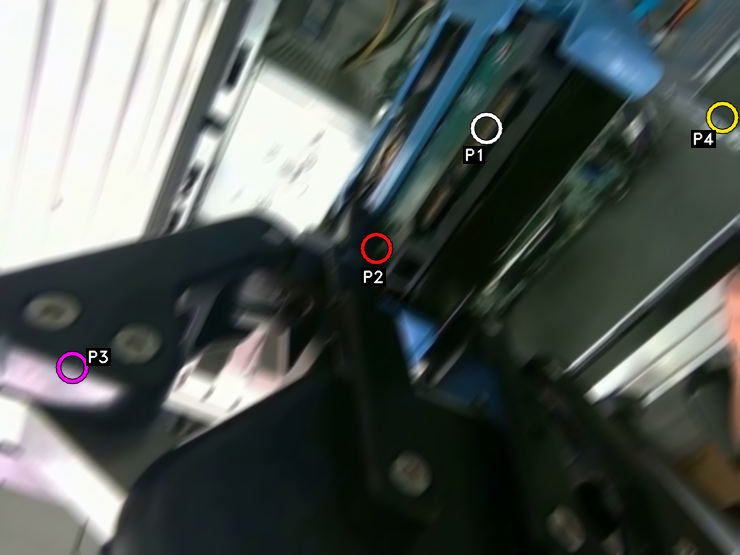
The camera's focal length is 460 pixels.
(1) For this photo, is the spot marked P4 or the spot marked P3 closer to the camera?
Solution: The spot marked P3 is nearer the lens.
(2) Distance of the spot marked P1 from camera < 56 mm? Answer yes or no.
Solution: No.
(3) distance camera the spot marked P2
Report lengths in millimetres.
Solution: The depth is 135 mm.
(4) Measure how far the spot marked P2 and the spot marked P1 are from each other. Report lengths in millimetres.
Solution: I get 45 mm.
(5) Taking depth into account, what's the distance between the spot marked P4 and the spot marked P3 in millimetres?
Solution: About 359 mm apart.
